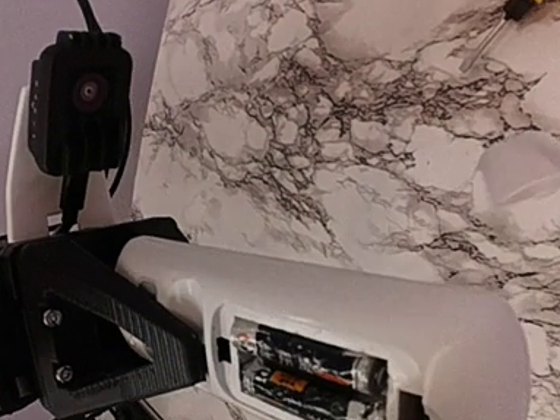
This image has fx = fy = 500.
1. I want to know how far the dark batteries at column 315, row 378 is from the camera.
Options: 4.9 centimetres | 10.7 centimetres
10.7 centimetres
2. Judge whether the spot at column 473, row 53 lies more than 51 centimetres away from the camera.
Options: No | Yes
No
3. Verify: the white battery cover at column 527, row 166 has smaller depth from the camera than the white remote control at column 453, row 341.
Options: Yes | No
No
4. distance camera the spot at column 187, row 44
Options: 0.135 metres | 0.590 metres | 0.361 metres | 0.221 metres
0.590 metres
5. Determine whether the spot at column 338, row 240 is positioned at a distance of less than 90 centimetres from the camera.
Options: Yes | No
Yes
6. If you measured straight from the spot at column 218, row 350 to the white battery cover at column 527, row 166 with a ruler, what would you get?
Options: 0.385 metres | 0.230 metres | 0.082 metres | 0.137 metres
0.230 metres
